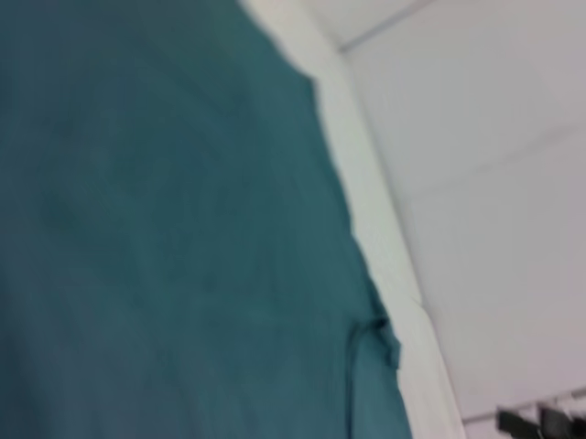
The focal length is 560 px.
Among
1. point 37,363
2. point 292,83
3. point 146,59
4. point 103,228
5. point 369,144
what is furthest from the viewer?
point 369,144

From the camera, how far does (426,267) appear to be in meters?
0.948

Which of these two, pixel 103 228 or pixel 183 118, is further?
pixel 183 118

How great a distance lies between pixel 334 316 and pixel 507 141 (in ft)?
1.844

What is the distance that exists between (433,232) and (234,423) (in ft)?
2.319

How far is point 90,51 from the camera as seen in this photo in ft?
1.161

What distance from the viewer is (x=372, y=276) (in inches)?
27.45

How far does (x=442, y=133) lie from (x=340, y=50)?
0.320m

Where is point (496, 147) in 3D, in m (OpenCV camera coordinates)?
(0.351, -0.127, 0.939)

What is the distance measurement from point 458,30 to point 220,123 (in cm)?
73.8

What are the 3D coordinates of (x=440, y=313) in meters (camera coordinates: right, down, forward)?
(0.250, 0.146, 0.909)

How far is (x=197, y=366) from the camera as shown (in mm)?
310

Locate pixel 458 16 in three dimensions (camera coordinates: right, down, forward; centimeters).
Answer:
(32.4, -39.3, 106.4)

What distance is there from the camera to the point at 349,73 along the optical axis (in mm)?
1167

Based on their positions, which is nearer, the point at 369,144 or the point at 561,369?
the point at 561,369

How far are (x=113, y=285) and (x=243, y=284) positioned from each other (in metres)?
0.130

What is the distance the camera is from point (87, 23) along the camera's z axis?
0.366 metres

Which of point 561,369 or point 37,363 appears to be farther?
point 561,369

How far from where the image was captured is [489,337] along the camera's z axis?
855 mm

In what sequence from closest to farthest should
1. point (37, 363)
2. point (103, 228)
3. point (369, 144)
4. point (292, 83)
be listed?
point (37, 363) → point (103, 228) → point (292, 83) → point (369, 144)

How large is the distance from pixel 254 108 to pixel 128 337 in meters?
0.355

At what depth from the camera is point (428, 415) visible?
68.7 cm

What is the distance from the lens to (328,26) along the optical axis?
44.29 inches
